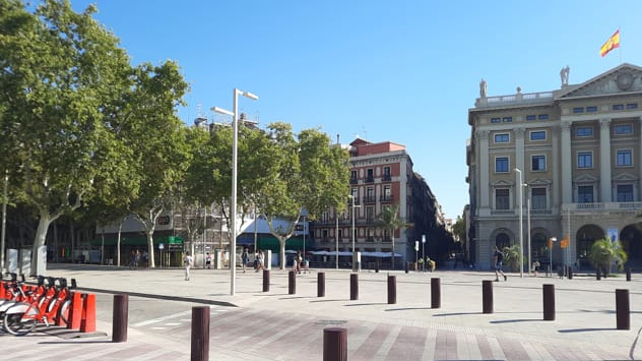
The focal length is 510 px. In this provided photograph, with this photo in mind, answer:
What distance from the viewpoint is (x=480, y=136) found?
6267 centimetres

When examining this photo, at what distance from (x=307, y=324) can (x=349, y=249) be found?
56.9m

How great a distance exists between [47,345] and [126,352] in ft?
6.06

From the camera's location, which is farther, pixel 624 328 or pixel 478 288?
pixel 478 288

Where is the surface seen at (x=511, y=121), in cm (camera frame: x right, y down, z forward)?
(2311, -714, 6182)

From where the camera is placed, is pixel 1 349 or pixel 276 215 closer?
pixel 1 349

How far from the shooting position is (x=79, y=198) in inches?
1113

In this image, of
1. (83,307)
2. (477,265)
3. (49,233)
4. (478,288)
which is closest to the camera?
(83,307)

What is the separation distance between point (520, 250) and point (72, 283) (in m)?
39.0

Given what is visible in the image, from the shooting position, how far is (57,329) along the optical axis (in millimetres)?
11102

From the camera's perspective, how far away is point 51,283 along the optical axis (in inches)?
473

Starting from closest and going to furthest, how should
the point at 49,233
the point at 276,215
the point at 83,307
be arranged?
the point at 83,307
the point at 276,215
the point at 49,233

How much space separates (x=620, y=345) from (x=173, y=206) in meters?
48.7

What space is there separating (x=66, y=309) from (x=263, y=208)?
106 feet

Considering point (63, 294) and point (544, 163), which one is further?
point (544, 163)

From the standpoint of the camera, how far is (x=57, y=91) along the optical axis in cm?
2384

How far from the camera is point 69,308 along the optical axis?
11.3 metres

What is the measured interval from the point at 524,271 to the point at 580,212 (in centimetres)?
1137

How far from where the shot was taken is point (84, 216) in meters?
56.1

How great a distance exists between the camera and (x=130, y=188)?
27.0 meters

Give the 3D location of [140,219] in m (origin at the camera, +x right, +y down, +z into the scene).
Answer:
(-17.40, 3.75, 50.25)

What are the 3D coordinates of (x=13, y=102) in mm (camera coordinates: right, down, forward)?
(-13628, -3457, 23458)

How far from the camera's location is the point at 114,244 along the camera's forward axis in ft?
222
